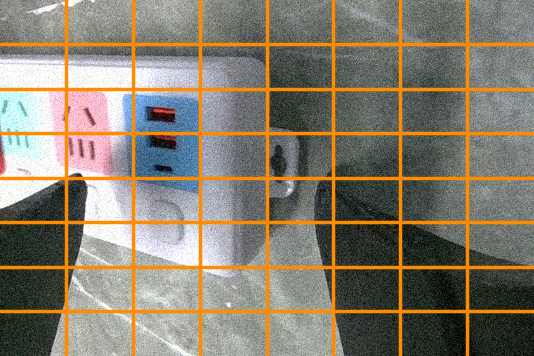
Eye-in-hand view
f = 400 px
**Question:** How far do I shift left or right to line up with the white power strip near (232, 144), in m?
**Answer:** right 0.011 m

